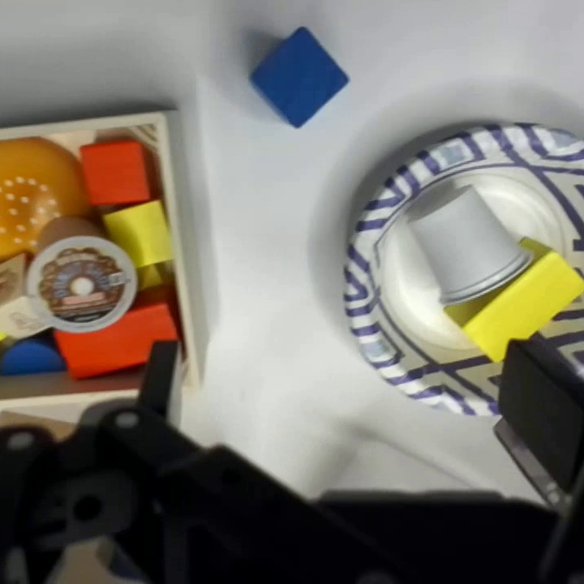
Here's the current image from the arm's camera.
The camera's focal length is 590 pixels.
the blue block at <298, 76> measured width (m) = 0.03
the wooden box range from camera (m) = 0.27
which farther the yellow block at <531, 304> or the blue block at <298, 76> = yellow block
